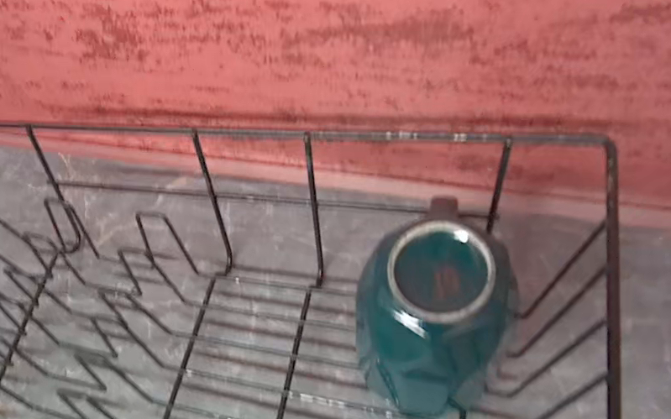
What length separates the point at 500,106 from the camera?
1.426 ft

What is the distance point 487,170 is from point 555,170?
0.150 feet

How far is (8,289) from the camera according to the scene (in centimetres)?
46.6

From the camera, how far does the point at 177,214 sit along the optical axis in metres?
0.494

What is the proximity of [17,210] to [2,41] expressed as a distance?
14.6cm

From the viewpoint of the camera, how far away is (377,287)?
0.283 m

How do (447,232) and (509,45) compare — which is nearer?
(447,232)

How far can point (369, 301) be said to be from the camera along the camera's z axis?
28.9 centimetres

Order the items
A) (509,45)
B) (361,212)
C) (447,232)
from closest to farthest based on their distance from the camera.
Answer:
(447,232), (509,45), (361,212)

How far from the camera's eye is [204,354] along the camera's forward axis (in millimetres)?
407

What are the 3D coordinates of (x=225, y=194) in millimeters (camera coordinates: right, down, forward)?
(-99, -11, 499)

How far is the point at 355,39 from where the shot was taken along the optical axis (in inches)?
16.41

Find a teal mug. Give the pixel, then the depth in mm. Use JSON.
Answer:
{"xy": [435, 318], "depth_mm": 265}

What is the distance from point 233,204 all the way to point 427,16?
205 millimetres

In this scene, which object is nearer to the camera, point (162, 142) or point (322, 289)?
point (322, 289)

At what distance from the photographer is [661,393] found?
37.5 centimetres

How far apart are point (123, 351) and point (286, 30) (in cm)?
25.4

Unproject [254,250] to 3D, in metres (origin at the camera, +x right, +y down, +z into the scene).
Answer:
(-0.069, 0.033, 0.463)
